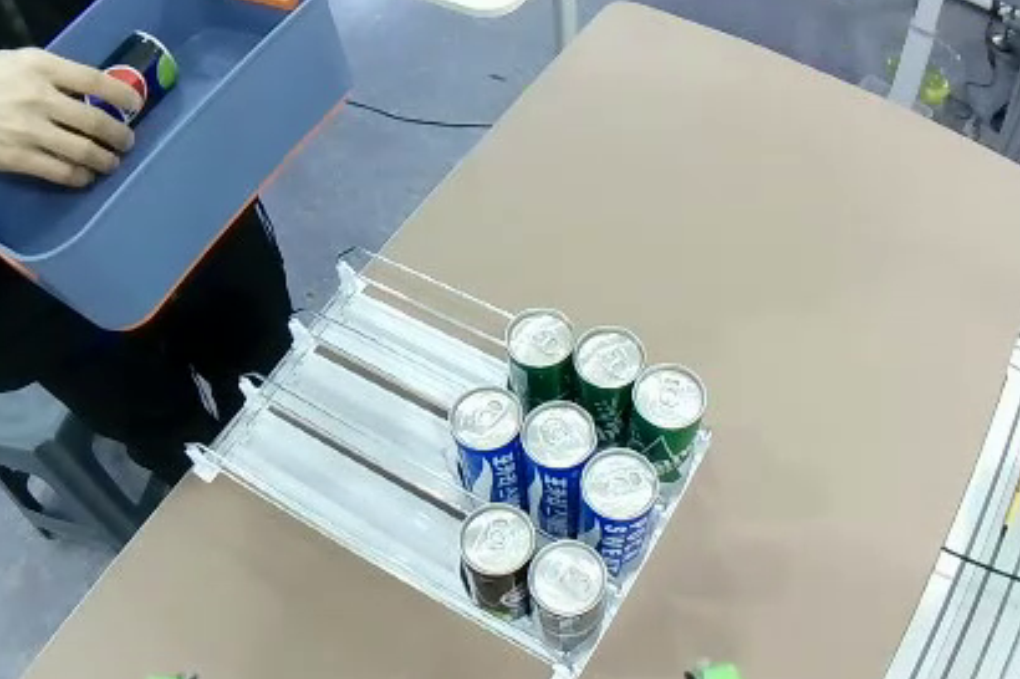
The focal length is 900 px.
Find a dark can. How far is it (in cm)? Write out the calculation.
Position in the image: (496, 538)
Edge pixels: (461, 562), (528, 562)
Apparent span = 528 - 461 = 67 px
Physical span: about 4.5 cm
Distance = focal length * physical span / apparent span = 900 * 4.5 / 67 = 60.4 cm
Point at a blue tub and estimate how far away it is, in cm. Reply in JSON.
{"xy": [113, 242], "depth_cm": 51.5}
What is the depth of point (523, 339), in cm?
64.7
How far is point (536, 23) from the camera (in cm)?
239.6
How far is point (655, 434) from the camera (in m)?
0.610
